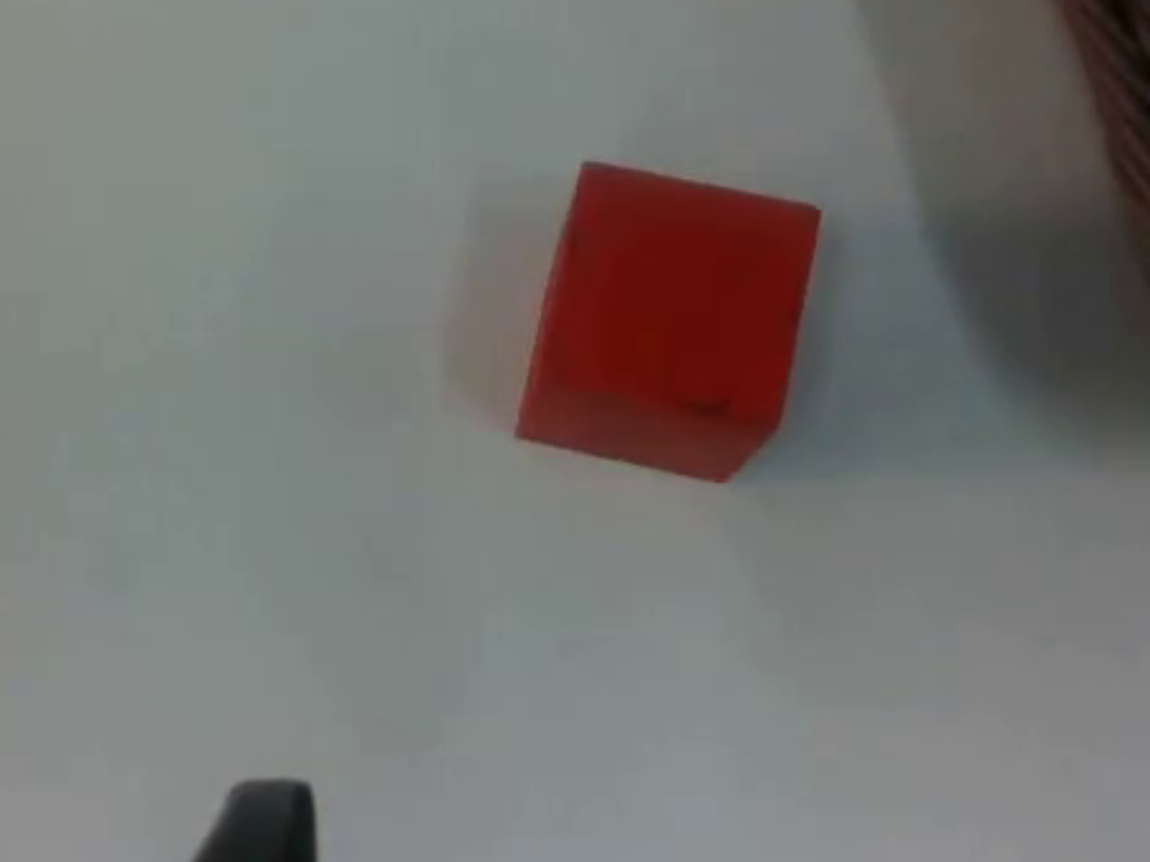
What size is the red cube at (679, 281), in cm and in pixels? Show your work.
Real span ≈ 6.4 cm
Edges: (639, 463), (701, 182)
Apparent span = √((701 - 639)² + (463 - 182)²) = 288 px
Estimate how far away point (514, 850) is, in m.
0.337
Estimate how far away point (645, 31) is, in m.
0.380
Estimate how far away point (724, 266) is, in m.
0.315
